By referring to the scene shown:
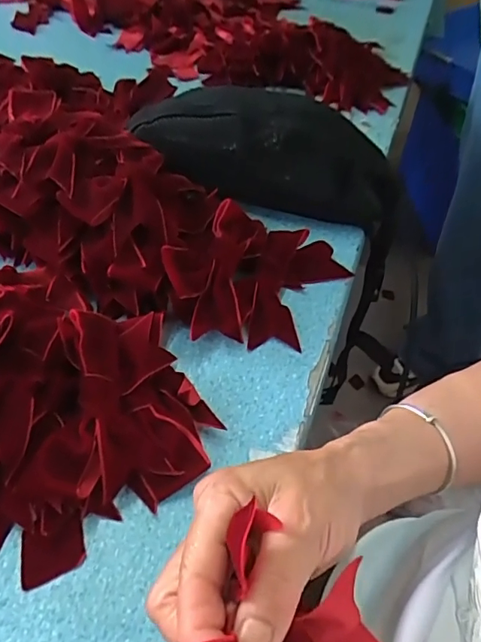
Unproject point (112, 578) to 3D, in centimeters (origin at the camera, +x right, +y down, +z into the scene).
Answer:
(-7.0, 14.1, 27.5)

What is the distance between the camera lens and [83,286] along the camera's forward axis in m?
0.394

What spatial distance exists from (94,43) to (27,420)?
2.133 ft

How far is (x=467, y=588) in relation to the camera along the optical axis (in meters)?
0.257

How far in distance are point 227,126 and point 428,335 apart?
3.229 ft

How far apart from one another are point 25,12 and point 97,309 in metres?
0.701

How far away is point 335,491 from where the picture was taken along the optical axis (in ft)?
0.769

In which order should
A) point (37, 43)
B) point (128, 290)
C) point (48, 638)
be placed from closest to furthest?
point (48, 638), point (128, 290), point (37, 43)

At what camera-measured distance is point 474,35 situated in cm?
122.2

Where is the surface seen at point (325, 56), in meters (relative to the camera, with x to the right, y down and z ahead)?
(0.109, -0.341, 0.649)

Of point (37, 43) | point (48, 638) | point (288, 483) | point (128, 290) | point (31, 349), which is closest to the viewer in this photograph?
point (288, 483)

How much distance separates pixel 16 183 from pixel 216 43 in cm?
47.4

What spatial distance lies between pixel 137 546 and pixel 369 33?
3.610ft

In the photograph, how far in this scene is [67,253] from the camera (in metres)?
0.382

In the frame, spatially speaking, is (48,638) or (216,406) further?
(216,406)

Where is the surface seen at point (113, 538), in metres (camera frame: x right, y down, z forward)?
(-0.073, 0.125, 0.289)

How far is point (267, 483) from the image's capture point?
9.08 inches

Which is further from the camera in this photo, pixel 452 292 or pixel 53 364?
pixel 452 292

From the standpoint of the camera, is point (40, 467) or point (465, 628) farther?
point (40, 467)

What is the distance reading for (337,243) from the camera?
1.578 ft

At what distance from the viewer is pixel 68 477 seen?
0.281 metres

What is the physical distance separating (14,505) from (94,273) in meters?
0.170

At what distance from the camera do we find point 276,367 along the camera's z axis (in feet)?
1.237
